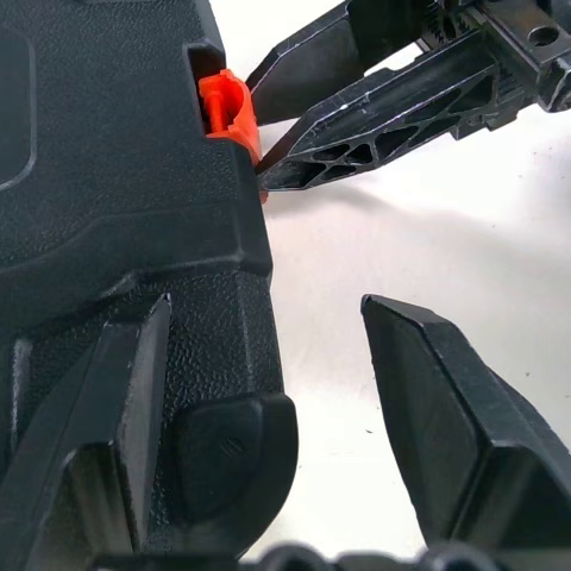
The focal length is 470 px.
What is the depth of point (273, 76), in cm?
15.5
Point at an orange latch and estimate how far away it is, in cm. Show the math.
Pixel: (225, 95)
Edge pixels: (209, 124), (253, 114)
Apparent span = sqrt((253 - 209)^2 + (124 - 114)^2) = 45 px
Actual span: about 1.4 cm
Depth = focal length * actual span / apparent span = 470 * 1.4 / 45 = 14.6 cm
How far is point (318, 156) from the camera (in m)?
0.136
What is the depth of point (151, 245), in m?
0.115
